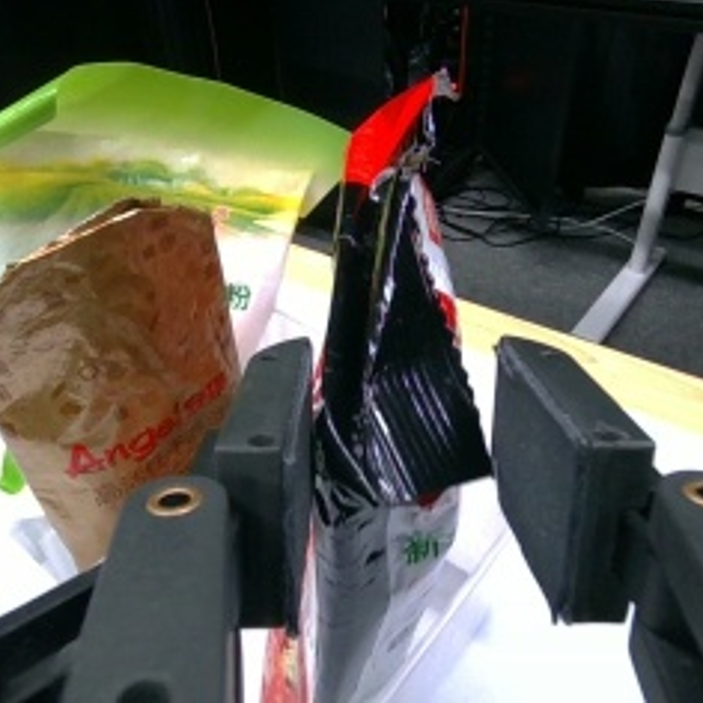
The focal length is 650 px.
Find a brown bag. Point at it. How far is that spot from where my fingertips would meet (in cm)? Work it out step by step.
Where the fingertips would meet: pixel (401, 383), depth ≈ 11.2 cm
Brown bag: pixel (99, 352), depth ≈ 19.8 cm
Forward = object depth − fingertip depth = 19.8 − 11.2 = 8.6 cm
Right of the fingertips ≈ -8.6 cm
Down from the fingertips ≈ -0.4 cm
Straight-line distance = √(forward² + right² + down²) = √(8.6² + (-8.6)² + (-0.4)²) = 12.2 cm
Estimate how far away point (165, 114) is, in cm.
23.9
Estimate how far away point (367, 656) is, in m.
0.119
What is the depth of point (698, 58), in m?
1.332
